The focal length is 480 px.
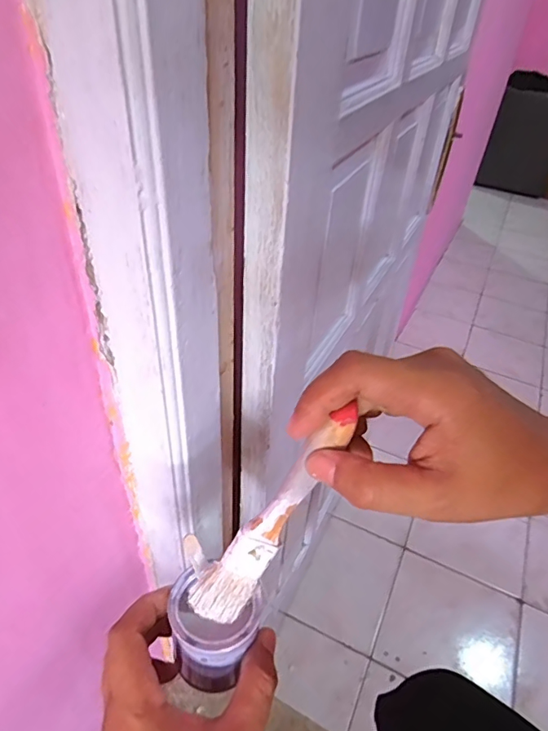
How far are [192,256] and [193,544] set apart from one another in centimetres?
18.5

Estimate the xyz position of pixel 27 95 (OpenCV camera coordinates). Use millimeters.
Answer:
(-126, -138, 247)

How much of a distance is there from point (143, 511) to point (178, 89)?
0.39 m

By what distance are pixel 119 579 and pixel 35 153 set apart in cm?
44.8

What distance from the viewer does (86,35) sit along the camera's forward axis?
0.22 meters

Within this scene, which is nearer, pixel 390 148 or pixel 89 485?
pixel 89 485

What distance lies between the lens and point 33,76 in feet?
0.80

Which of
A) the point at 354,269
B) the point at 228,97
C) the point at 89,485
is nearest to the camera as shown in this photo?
the point at 228,97

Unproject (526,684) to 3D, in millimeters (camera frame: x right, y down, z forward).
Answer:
(563, 711, 1080)

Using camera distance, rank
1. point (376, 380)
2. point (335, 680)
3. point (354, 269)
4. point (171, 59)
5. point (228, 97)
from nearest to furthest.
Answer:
1. point (376, 380)
2. point (171, 59)
3. point (228, 97)
4. point (354, 269)
5. point (335, 680)

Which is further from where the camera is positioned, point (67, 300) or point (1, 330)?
point (67, 300)

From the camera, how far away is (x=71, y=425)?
0.37 meters

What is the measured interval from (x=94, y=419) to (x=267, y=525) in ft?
0.66

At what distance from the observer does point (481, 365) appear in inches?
73.26

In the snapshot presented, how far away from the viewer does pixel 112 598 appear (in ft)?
1.78

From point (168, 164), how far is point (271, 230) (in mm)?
121

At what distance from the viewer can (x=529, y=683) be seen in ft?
3.54

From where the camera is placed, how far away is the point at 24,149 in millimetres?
257

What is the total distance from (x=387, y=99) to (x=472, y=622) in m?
1.17

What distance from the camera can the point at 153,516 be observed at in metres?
0.49

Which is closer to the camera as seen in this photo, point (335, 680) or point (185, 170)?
point (185, 170)

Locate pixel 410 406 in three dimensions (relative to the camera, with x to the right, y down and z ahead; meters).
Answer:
(0.060, 0.018, 0.212)

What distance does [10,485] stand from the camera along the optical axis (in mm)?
339
